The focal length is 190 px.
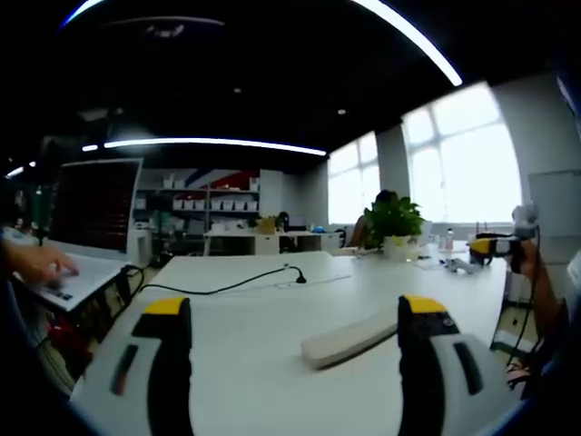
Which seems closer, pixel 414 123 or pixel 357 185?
pixel 414 123

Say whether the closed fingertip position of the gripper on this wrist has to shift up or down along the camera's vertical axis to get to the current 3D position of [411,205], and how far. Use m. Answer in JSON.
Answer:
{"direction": "up", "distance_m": 0.106}

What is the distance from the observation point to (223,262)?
2.992 feet

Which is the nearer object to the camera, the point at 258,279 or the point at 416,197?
the point at 258,279

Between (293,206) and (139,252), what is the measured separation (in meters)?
4.29

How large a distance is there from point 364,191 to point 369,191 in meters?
0.15

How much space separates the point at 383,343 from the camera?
0.25m

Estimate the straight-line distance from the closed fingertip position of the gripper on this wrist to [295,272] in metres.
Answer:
0.68

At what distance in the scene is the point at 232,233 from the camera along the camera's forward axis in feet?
9.64

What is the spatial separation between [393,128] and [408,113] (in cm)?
41.1

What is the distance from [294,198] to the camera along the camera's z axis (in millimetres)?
5709

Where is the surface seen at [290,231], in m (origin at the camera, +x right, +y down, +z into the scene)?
(-0.105, 0.286, 3.427)

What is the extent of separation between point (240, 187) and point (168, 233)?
7.754 feet

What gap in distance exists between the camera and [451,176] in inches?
72.68

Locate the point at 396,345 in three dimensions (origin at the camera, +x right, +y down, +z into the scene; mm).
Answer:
(173, 225, 236)

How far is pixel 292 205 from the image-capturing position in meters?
5.64

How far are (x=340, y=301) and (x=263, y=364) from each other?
307mm

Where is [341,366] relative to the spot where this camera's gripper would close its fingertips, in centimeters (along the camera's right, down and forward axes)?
(7.0, 17.3, 8.4)

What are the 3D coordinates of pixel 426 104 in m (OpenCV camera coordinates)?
(1.989, -1.683, 2.011)

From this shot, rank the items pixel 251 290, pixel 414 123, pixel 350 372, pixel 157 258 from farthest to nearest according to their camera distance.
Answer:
pixel 157 258
pixel 414 123
pixel 251 290
pixel 350 372

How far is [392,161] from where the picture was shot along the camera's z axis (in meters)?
2.77

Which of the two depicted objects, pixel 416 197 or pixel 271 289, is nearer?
pixel 271 289

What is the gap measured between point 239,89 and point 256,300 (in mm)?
2595

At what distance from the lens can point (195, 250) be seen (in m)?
4.00

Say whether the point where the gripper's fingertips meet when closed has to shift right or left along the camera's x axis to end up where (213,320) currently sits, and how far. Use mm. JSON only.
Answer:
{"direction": "left", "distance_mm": 176}

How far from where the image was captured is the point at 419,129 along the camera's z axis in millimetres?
2239

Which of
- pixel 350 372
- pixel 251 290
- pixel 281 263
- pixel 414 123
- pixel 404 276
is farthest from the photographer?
pixel 414 123
